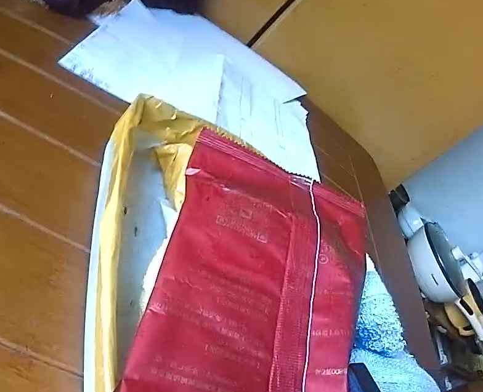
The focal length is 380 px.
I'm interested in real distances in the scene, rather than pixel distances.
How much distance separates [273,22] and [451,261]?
0.932 meters

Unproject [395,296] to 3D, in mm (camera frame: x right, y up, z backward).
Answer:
(177, -108, -397)

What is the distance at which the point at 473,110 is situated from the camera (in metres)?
0.633

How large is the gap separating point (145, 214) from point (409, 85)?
57.1cm

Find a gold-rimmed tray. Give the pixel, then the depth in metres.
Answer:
[119, 190], 0.153 metres

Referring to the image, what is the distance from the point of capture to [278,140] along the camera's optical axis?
42.5cm

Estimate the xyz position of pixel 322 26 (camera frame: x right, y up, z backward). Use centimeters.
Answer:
(12.4, 27.5, -55.6)

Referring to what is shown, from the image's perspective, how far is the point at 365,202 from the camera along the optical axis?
0.500 meters

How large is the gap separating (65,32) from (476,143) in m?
1.492

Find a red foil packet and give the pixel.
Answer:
[247, 361]

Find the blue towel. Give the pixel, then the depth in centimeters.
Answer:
[396, 361], 14.1 centimeters

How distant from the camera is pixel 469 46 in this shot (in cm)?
54.3

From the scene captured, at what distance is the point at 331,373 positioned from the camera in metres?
0.105

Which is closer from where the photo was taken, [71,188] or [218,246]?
[218,246]

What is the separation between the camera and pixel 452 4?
0.496m

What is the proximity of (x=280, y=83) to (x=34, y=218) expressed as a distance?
1.486 feet

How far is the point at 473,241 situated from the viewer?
5.313 feet

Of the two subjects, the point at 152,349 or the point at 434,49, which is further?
the point at 434,49

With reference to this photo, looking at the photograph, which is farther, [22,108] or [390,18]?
[390,18]

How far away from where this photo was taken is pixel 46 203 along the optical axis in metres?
0.184
